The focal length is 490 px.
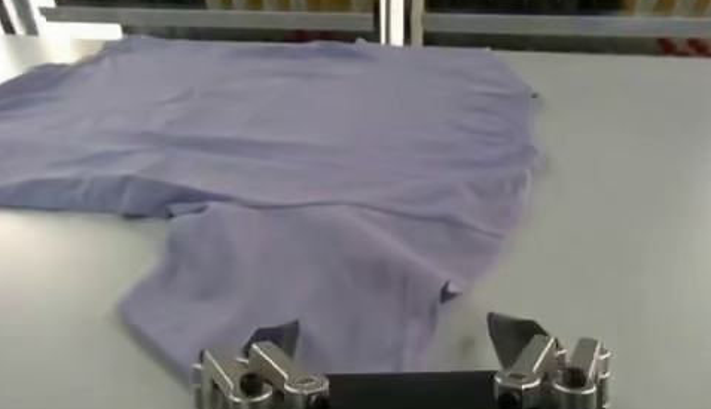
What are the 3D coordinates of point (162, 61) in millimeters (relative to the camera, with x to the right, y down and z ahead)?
(-239, -177, 634)

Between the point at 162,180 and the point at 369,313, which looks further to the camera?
the point at 162,180

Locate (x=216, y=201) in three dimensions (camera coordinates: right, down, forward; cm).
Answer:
(-9.7, -0.2, 35.4)

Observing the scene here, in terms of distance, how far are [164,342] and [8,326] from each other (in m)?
0.09

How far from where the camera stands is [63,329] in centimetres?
26.5

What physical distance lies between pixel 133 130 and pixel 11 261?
18.0 centimetres

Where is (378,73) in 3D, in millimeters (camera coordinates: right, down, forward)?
(27, -149, 570)

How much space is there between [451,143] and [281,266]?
0.644ft

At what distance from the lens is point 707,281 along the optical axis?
0.878 feet

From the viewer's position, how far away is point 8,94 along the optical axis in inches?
22.44

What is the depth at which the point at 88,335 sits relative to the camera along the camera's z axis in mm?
260

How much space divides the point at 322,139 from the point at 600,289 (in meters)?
0.26

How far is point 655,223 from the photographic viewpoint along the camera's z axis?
314mm

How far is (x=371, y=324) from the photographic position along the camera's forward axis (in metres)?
0.26

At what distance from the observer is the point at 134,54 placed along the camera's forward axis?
66.9 cm

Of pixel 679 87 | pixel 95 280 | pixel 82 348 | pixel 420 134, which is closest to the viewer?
pixel 82 348

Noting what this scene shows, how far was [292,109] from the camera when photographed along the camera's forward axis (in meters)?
0.49

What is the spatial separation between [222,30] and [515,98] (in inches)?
45.82

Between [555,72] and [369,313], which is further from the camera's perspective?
[555,72]

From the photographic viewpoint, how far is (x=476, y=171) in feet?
1.23

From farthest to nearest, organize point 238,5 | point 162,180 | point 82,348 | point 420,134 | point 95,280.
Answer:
point 238,5, point 420,134, point 162,180, point 95,280, point 82,348

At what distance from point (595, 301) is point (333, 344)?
0.14m
